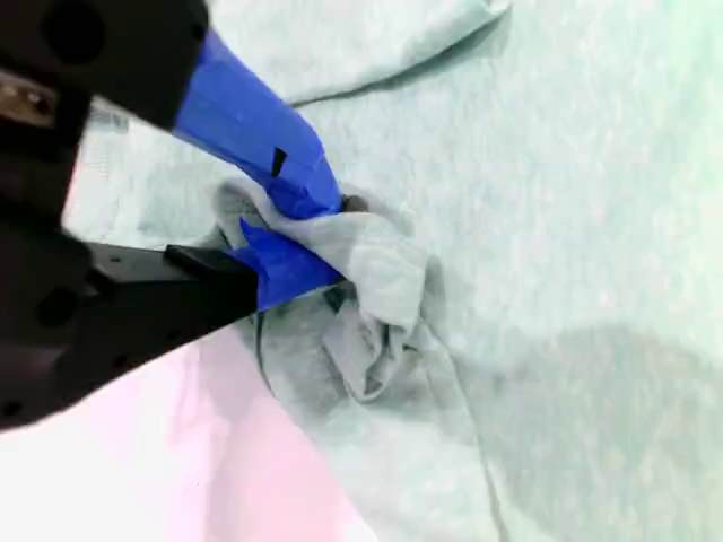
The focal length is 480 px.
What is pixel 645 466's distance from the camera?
0.11m

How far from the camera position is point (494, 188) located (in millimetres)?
129

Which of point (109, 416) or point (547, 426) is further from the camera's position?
point (109, 416)

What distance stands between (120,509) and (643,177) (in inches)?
9.89

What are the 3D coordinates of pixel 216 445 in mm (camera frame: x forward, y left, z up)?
(186, 64, -77)

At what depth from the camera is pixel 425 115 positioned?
0.14 m

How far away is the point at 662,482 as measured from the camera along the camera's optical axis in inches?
4.17

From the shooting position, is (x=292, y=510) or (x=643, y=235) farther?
(x=292, y=510)

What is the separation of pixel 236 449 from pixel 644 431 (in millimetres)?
136

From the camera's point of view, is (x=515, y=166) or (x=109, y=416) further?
(x=109, y=416)

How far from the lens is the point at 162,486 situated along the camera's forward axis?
8.05 inches

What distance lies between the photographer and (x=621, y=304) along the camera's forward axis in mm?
114

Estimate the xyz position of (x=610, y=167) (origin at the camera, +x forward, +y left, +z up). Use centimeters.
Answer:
(11.7, -5.3, 2.5)

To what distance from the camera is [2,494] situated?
296mm

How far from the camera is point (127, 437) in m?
0.22

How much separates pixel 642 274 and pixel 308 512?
12.7 centimetres

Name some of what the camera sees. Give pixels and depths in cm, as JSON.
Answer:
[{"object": "pale green cloth", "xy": [542, 226], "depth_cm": 12.3}]

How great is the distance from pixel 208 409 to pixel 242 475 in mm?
31
